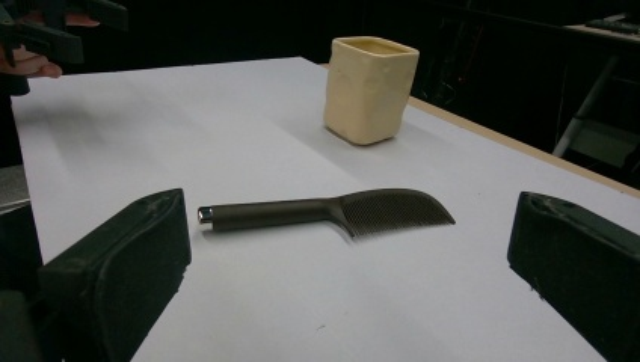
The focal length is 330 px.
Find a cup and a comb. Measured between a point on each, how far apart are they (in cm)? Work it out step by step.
Cup: pixel (372, 64), depth: about 33.8 cm
Comb: pixel (372, 211), depth: about 28.0 cm
Difference in the image plane: about 14.7 cm
Depth difference = 33.8 - 28.0 = 5.8 cm
Straight-line distance = sqrt(difference in the image plane^2 + depth difference^2) = sqrt(14.7^2 + 5.8^2) = 15.8 cm
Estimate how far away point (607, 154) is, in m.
1.351
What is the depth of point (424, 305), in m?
0.218
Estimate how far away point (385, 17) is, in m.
1.661
